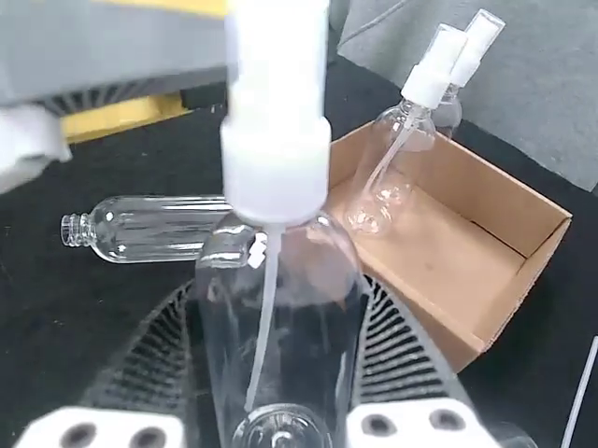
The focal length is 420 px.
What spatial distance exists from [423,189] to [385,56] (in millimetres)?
289

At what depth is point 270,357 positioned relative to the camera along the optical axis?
10.0 cm

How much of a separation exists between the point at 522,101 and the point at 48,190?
1.559 ft

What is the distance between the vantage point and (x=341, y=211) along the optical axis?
0.334 metres

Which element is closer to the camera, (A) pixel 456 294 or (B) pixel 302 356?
(B) pixel 302 356

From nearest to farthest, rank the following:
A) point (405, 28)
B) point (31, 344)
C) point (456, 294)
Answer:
point (31, 344) < point (456, 294) < point (405, 28)

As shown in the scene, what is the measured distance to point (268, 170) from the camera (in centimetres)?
9.1

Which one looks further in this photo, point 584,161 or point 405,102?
point 584,161

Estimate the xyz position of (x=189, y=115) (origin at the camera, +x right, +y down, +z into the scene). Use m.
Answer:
(-0.094, -0.092, 0.382)

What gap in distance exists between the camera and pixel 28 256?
27.3 cm

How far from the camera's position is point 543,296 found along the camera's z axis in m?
0.302

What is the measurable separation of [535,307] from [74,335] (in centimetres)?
29.7

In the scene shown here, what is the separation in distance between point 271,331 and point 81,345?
0.618 feet

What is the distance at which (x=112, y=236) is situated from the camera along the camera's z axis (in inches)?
10.09

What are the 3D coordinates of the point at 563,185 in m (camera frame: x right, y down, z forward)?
(0.243, -0.030, 0.385)

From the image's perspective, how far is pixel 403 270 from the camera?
0.996ft

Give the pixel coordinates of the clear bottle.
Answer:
(279, 279)

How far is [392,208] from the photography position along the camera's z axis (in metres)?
0.312
